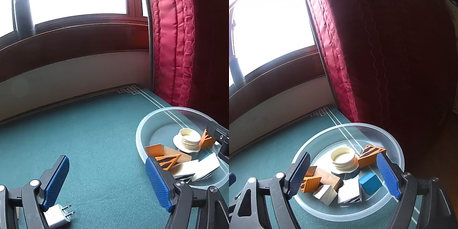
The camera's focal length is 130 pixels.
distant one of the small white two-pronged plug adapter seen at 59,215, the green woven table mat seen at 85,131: The green woven table mat
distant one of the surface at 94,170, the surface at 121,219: The surface at 94,170
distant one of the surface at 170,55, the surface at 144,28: The surface at 144,28
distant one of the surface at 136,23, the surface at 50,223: The surface at 136,23
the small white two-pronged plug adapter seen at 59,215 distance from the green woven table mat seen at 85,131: 0.206 m
